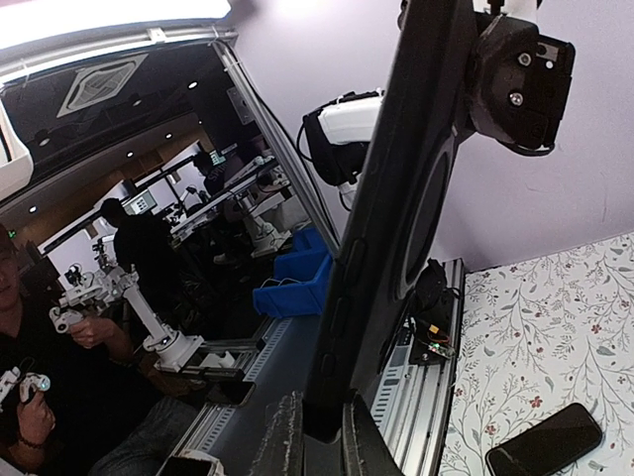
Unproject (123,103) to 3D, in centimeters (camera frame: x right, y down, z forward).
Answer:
(-273.5, -186.0, 394.6)

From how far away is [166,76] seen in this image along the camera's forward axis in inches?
152.12

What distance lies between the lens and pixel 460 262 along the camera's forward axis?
76.2cm

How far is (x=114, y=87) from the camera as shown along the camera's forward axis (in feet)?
10.907

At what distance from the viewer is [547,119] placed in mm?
147

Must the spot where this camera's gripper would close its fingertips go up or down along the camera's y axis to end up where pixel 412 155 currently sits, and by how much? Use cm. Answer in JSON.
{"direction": "up", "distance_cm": 7.1}

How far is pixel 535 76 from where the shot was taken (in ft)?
0.450

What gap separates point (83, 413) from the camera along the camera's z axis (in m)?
0.701

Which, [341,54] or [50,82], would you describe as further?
[50,82]

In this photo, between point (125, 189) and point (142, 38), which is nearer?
point (142, 38)

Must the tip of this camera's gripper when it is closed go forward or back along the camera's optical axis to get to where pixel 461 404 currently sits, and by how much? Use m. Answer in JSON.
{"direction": "forward", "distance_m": 0.351}

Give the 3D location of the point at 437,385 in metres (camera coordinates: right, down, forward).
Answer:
(0.197, 0.246, 0.500)

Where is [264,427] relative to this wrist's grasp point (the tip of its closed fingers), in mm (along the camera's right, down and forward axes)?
(-110, 328, 501)

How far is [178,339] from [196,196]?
9.857ft

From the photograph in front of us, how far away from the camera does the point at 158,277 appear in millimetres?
2866

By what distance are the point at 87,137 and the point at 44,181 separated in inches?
35.24

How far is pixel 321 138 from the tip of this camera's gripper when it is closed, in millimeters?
422

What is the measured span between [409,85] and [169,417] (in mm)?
1061

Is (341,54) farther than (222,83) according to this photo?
No

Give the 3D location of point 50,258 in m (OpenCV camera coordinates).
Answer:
(-2.461, 0.200, 2.418)

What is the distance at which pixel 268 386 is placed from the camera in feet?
2.321

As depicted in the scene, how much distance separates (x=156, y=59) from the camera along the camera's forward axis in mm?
3365

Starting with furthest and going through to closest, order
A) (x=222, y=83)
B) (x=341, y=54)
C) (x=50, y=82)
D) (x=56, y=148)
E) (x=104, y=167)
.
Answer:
(x=104, y=167) > (x=56, y=148) > (x=50, y=82) > (x=222, y=83) > (x=341, y=54)

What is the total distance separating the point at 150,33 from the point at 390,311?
613mm

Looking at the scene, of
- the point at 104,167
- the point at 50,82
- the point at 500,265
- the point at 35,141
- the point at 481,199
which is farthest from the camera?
the point at 104,167

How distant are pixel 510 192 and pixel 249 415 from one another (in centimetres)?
73.9

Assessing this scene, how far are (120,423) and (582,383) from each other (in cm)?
110.3
